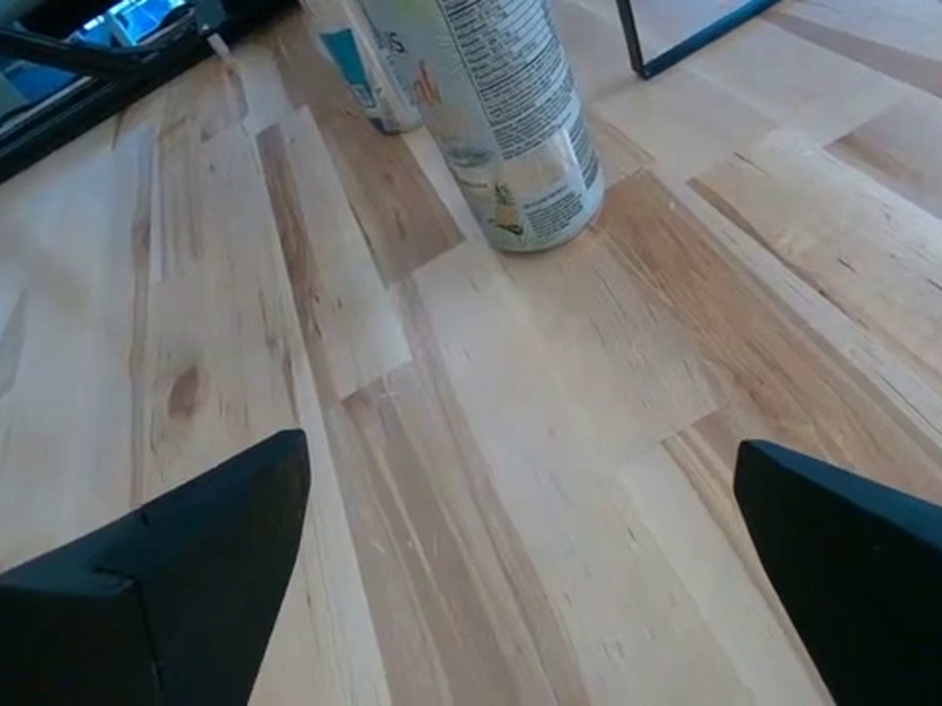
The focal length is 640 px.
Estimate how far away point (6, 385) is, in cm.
37.7
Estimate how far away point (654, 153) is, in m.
0.279
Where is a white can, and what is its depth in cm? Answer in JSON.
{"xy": [475, 48], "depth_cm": 20.0}
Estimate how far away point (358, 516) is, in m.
0.223
